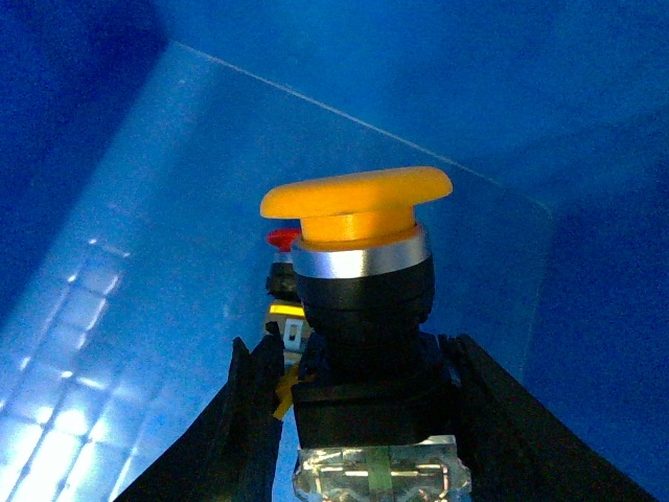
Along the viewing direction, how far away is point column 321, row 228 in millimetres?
81 mm
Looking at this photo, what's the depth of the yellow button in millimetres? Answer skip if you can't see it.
79 mm
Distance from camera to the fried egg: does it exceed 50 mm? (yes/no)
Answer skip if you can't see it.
skip
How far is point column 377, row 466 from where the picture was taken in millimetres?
83 mm
